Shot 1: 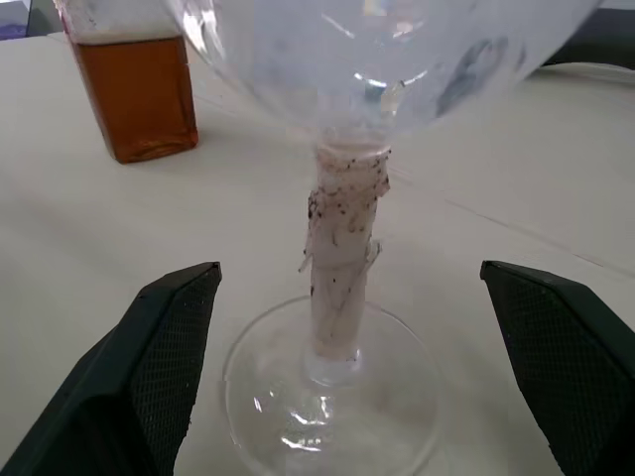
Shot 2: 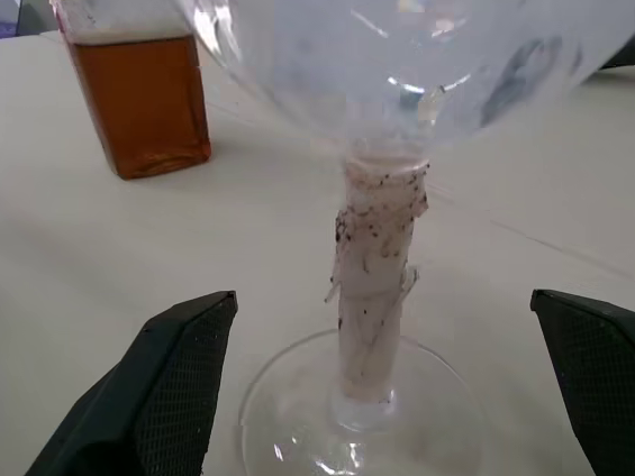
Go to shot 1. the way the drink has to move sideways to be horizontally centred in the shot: right.
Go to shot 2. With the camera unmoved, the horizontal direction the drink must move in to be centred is right.
